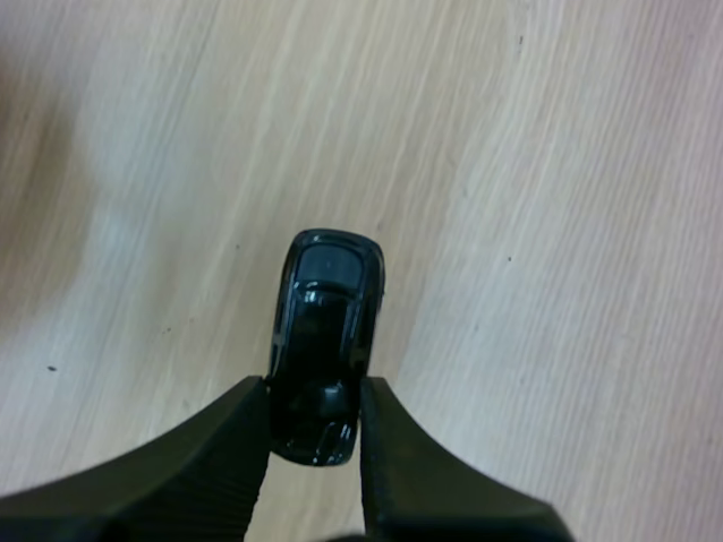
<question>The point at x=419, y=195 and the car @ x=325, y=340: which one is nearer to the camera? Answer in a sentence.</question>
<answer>Out of the point at x=419, y=195 and the car @ x=325, y=340, closest to the camera is the car @ x=325, y=340.</answer>
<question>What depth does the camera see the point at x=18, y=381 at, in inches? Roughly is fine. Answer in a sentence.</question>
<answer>Measured from the camera, the point at x=18, y=381 is 6 in away.</answer>
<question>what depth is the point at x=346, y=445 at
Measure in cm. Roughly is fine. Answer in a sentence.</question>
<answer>The z-distance from the camera to the point at x=346, y=445 is 12 cm.</answer>
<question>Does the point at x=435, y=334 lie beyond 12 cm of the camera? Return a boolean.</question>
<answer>True</answer>
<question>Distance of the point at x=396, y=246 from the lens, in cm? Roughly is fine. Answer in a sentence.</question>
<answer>The depth of the point at x=396, y=246 is 17 cm.</answer>
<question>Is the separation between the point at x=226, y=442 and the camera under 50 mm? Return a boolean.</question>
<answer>False</answer>
